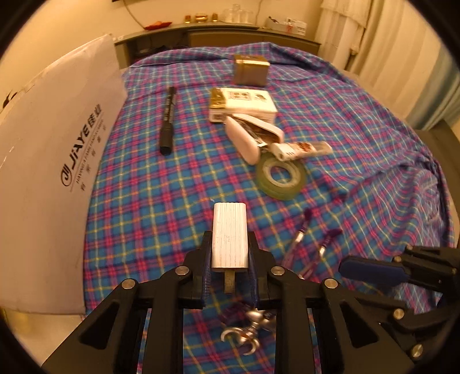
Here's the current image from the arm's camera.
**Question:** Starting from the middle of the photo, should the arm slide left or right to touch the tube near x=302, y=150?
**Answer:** Right

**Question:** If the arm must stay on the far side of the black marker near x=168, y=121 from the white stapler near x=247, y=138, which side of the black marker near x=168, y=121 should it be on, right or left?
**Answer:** Left

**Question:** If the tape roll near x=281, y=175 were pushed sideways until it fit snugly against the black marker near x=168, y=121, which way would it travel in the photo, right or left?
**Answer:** Left

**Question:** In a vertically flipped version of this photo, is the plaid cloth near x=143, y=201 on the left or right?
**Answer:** Left

